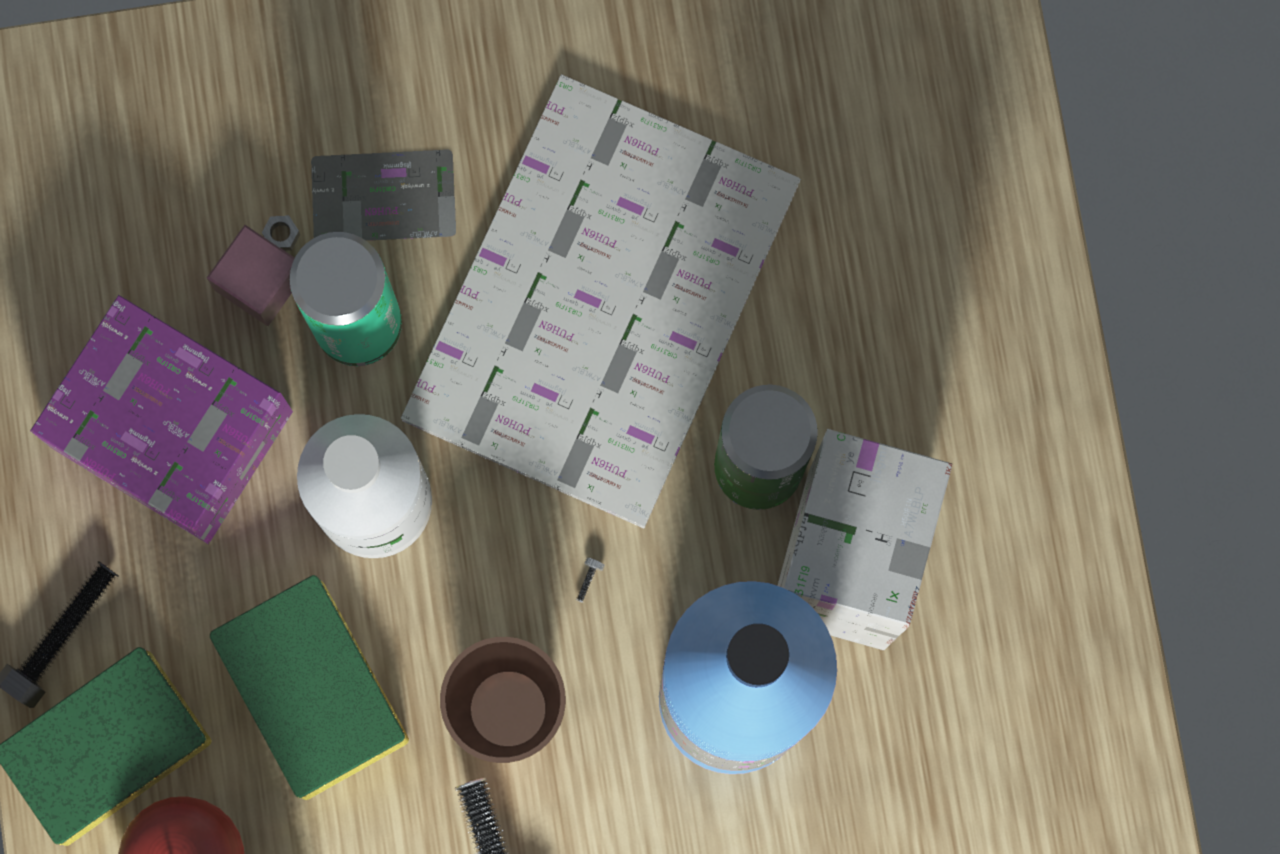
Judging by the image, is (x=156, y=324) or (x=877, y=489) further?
(x=156, y=324)

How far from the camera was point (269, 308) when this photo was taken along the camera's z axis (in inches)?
67.05

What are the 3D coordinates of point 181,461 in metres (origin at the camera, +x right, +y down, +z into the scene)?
(-0.263, 0.020, 1.648)

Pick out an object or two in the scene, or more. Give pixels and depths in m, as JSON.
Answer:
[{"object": "cube", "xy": [253, 275], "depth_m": 1.695}, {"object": "card", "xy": [384, 194], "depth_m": 1.742}]

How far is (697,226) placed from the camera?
1.731m

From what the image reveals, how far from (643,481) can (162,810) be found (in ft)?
1.109

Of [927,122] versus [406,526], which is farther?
[927,122]

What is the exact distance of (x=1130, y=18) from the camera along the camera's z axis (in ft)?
8.497

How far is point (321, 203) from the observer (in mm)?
1741

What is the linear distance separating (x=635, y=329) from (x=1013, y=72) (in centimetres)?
28.3

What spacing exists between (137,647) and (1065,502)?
55.3 centimetres

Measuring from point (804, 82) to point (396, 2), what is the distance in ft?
0.835

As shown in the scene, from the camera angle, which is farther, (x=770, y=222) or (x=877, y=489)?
(x=770, y=222)

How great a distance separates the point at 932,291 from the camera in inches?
68.34

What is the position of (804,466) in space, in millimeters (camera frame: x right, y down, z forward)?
(91, 22, 1597)

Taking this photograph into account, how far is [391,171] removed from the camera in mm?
1745

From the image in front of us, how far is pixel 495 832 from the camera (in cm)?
165.3

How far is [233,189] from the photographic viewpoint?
1.743m
